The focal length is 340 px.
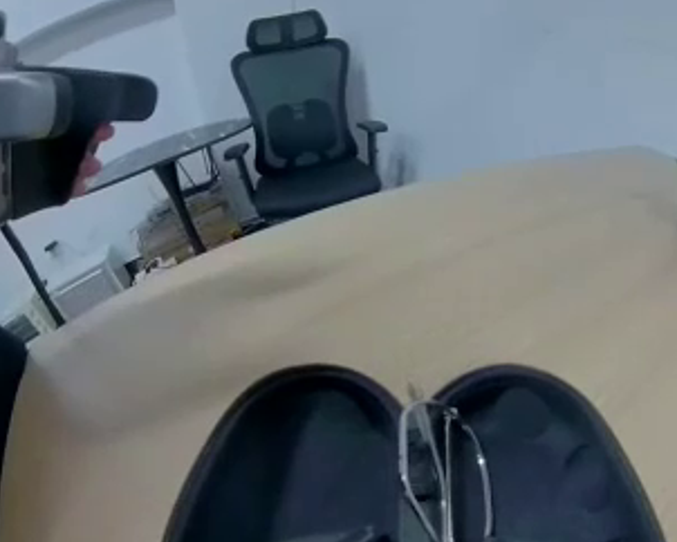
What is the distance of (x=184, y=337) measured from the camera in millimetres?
233

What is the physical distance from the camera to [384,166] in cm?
190.0

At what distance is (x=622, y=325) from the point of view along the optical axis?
16.0cm

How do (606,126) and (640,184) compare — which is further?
(606,126)

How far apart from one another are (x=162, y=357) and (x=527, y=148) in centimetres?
111.6

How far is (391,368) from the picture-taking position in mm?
171

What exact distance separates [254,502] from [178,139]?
1.596 metres

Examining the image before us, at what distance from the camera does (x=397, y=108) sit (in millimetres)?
1584

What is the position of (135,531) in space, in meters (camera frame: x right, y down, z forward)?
(-0.103, 0.110, 0.122)

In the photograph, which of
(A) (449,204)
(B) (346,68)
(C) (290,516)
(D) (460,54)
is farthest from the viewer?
(B) (346,68)

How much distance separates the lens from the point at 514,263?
0.232m

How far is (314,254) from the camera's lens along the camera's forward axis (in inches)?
11.37

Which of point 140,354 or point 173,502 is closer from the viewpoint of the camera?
point 173,502

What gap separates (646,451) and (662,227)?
0.943ft

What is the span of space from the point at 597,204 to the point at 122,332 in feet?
1.532

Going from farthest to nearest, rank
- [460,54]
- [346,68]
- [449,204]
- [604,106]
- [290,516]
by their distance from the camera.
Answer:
[346,68] > [460,54] > [604,106] > [449,204] > [290,516]

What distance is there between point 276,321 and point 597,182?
1.386ft

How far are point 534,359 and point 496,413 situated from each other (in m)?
0.058

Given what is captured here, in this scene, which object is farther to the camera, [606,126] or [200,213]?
[200,213]

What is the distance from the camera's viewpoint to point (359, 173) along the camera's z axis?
1557 mm

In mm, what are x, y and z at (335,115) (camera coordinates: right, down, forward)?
(-36, -771, 1710)

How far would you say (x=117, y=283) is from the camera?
6.487ft

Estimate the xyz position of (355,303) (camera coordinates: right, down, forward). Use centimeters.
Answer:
(1.1, 2.1, 22.4)
